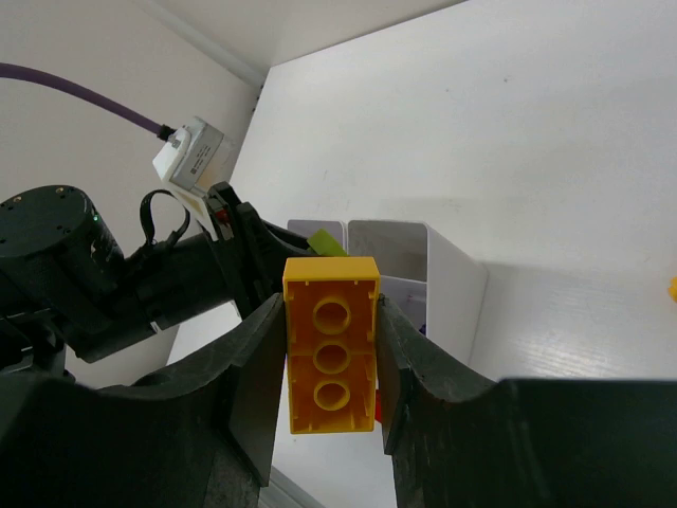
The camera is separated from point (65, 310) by 24.3 cm.
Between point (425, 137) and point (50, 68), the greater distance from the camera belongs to point (50, 68).
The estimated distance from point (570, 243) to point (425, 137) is 24.5 cm.
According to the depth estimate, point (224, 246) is 27.7 cm from the camera.
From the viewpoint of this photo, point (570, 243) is 39.6 cm away.
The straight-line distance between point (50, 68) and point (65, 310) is 67.6 cm.
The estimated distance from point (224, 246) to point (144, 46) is 73.5 cm.
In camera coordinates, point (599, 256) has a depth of 37.6 cm.
